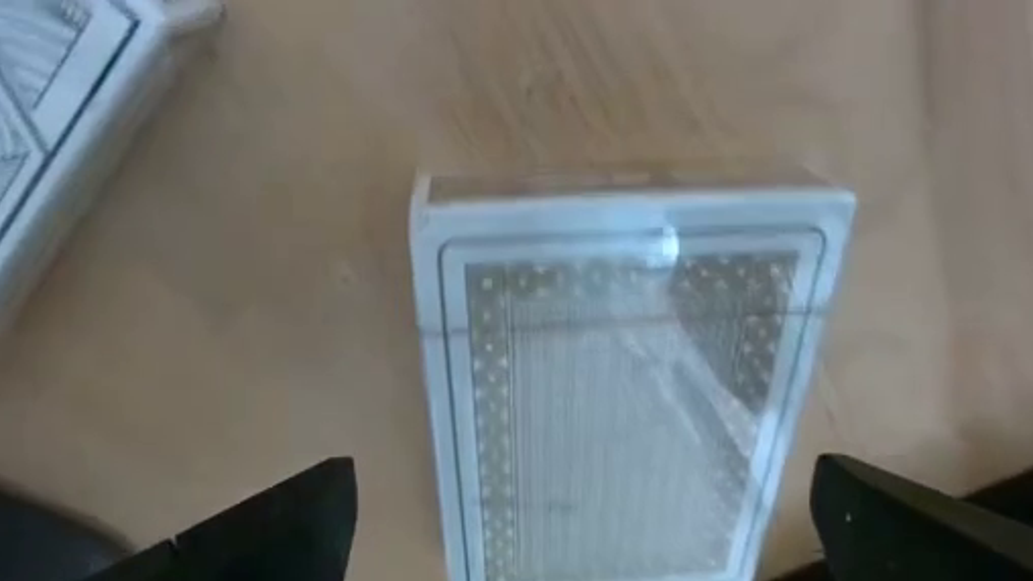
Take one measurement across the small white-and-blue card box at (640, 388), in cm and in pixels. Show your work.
Actual span ≈ 7.1 cm
Endpoints: (428, 397), (810, 381)
Span in pixels = sqrt((810 - 428)^2 + (397 - 381)^2) = 382 px
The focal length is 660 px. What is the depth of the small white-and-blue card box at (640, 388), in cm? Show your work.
Distance = focal length * actual span / span in pixels = 660 * 7.1 / 382 = 12.3 cm
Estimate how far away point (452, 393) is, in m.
0.12
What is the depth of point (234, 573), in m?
0.07
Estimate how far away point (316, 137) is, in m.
0.10
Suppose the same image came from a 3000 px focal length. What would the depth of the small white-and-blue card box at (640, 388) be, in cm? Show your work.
Distance = focal length * actual span / span in pixels = 3000 * 7.1 / 382 = 55.8 cm
